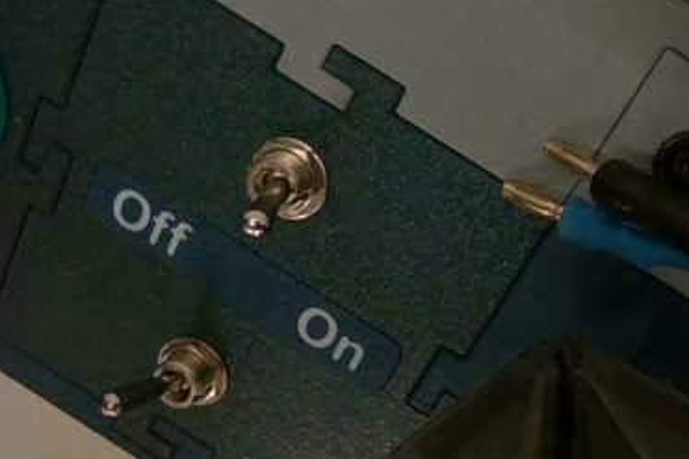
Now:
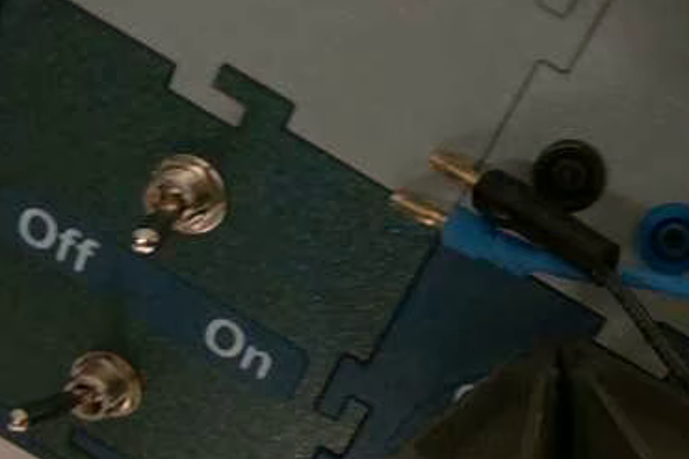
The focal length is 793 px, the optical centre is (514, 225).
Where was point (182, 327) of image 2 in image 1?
[274, 316]
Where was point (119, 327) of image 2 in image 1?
[209, 314]
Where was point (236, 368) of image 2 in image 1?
[327, 359]
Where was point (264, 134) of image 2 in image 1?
[371, 118]
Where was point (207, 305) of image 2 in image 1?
[300, 294]
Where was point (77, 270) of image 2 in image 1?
[168, 254]
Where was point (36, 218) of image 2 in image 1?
[130, 200]
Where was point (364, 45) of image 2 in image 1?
[482, 28]
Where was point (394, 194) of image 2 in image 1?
[505, 183]
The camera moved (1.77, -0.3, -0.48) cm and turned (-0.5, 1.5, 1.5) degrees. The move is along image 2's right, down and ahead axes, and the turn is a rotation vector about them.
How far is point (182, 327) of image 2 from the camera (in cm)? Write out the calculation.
Match in image 1: (274, 316)
Lens distortion: small
Without the rotation = (274, 316) rotated by (0.5, -1.5, -1.5) degrees = (254, 316)
Parallax in x = 254 − 182 = 72 px
Pixels from centre = 254 − 514 = -260 px
Depth = (focal length × move right − pixels from centre × move ahead) ÷ parallax = (793 × 1.77 − (-260) × (-0.48)) ÷ 72 = (1403.61 − 124.8) ÷ 72 = 1278.81 ÷ 72 = 17.8 cm
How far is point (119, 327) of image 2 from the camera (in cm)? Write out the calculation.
Match in image 1: (209, 314)
Lens distortion: small
Without the rotation = (209, 314) rotated by (0.5, -1.5, -1.5) degrees = (188, 316)
Parallax in x = 188 − 119 = 69 px
Pixels from centre = 188 − 514 = -326 px
Depth = (focal length × move right − pixels from centre × move ahead) ÷ parallax = (793 × 1.77 − (-326) × (-0.48)) ÷ 69 = (1403.61 − 156.48) ÷ 69 = 1247.13 ÷ 69 = 18.1 cm
